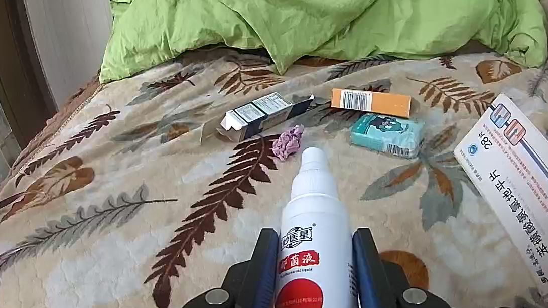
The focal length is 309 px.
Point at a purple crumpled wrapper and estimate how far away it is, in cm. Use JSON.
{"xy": [290, 142], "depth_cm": 31.7}
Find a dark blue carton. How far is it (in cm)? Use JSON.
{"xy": [262, 120], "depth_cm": 35.2}
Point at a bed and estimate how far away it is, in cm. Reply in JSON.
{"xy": [81, 200], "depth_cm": 27.7}
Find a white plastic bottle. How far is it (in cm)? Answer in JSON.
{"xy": [315, 255], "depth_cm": 10.0}
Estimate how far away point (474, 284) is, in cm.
18.1
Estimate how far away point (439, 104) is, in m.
0.411
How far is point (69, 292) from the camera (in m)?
0.176
